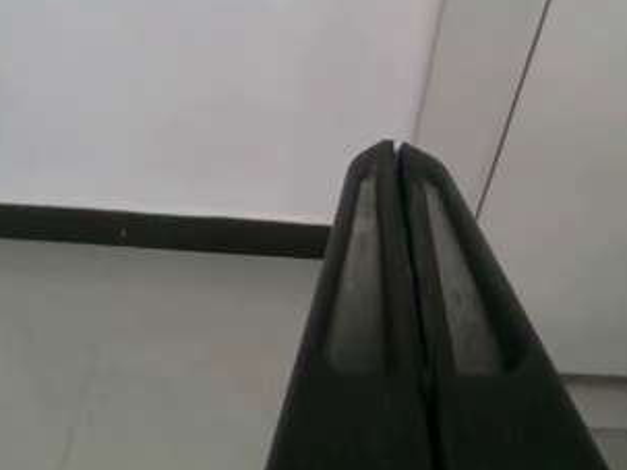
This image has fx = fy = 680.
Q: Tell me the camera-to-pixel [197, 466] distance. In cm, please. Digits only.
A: 86.4
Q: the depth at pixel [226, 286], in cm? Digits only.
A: 102.5
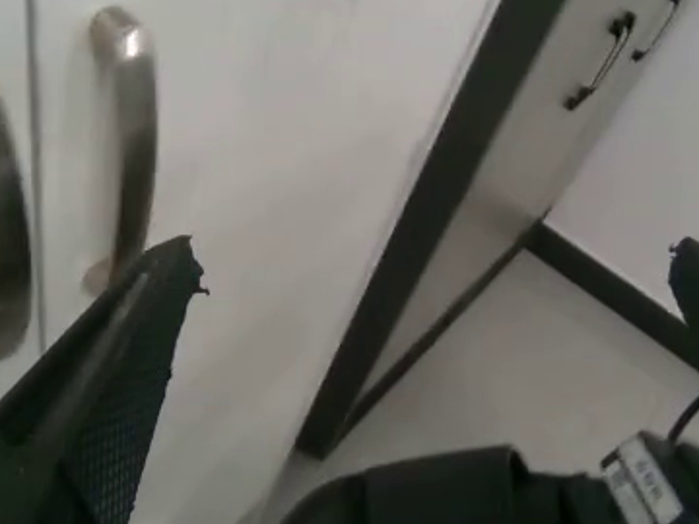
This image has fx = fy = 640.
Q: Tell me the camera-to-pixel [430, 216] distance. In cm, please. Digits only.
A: 51.8
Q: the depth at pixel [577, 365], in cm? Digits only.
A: 116.5
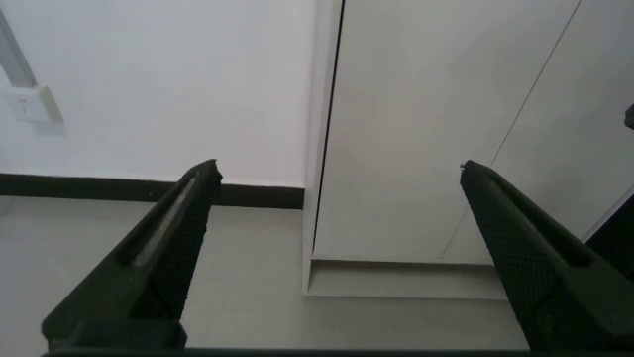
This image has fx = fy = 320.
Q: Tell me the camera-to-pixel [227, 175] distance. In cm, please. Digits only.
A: 81.5
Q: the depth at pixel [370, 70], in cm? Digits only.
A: 39.5
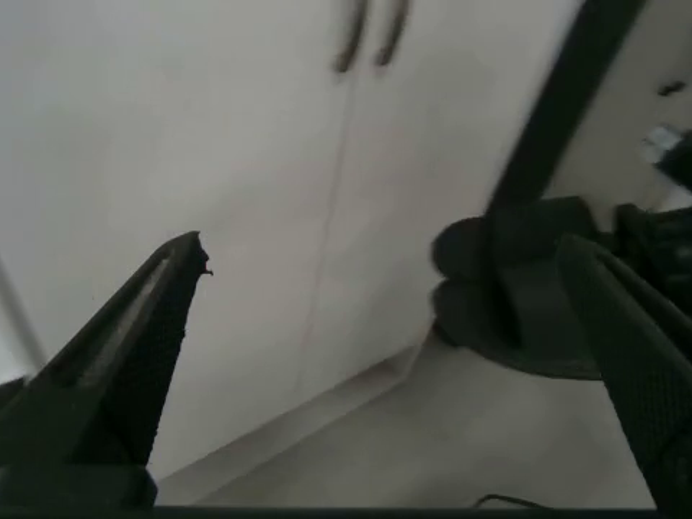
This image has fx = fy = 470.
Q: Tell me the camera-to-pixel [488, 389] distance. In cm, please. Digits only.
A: 96.1
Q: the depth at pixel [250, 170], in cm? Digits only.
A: 36.5
